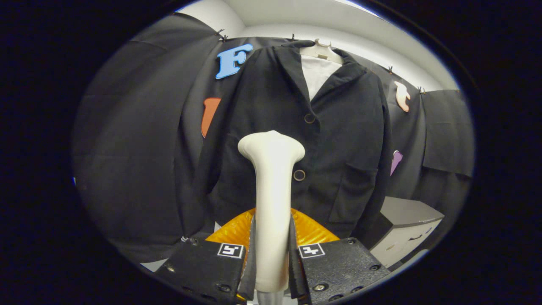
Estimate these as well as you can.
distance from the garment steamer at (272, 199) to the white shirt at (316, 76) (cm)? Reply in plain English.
It comes to 32.8 centimetres.
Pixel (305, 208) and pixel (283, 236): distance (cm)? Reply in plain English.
It's about 18.5 centimetres.
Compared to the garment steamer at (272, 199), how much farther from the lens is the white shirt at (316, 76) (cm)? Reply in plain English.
The gap is 15.9 centimetres.
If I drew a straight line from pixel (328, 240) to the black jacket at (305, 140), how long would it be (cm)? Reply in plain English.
About 21.8 centimetres, straight-line.
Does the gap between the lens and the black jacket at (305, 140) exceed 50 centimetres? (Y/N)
N
